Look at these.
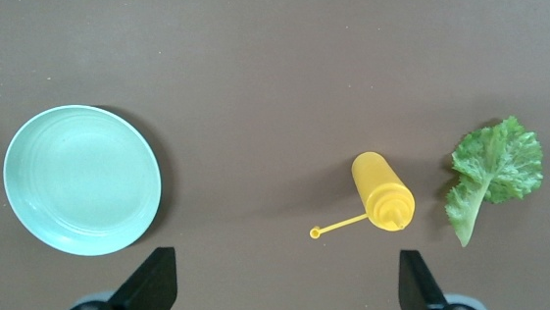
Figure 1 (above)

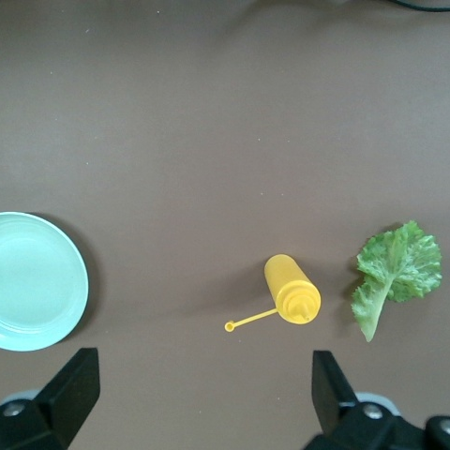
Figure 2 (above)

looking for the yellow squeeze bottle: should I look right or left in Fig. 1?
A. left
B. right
B.
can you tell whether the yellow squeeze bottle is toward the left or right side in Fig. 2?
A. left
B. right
B.
